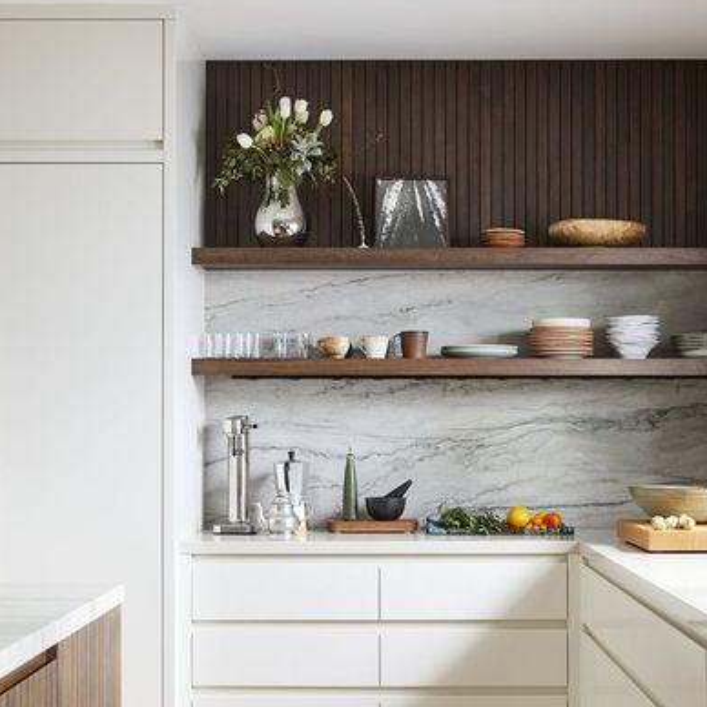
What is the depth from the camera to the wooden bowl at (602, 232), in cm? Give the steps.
Edge pixels: (547, 232), (646, 232)
Actual size parallel to the image plane ≈ 32.5 cm
Size in the image = 646 − 547 = 99 px
Focal length ≈ 1320 px
Distance = focal length × actual size ÷ size in the image = 1320 × 32.5 ÷ 99 = 433.3 cm
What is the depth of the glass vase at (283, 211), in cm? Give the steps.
Edge pixels: (274, 177), (274, 245)
Actual size parallel to the image plane ≈ 22.5 cm
Size in the image = 245 − 177 = 68 px
Distance = focal length × actual size ÷ size in the image = 1320 × 22.5 ÷ 68 = 436.8 cm
